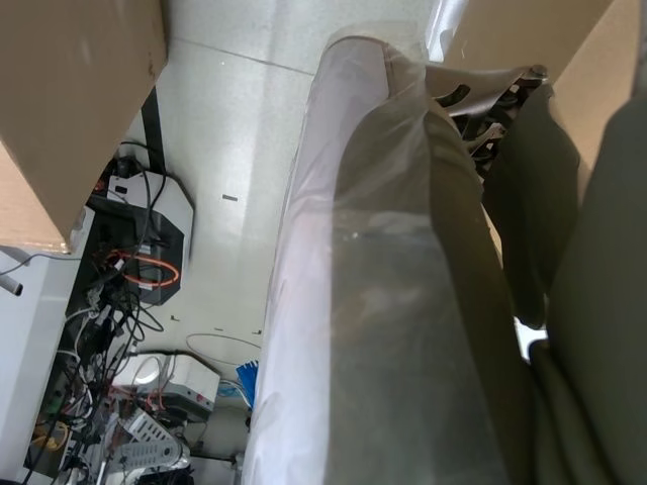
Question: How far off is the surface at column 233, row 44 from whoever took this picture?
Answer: 724 mm

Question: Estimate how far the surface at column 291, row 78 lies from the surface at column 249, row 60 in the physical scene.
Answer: 85 mm

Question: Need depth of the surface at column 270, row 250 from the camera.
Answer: 1336 mm

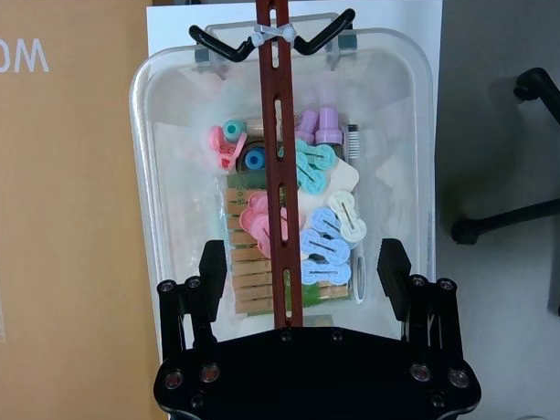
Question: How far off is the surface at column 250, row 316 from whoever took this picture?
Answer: 382 mm

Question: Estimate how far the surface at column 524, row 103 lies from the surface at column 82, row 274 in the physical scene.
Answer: 1029 mm

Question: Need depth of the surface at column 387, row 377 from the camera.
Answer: 108 mm

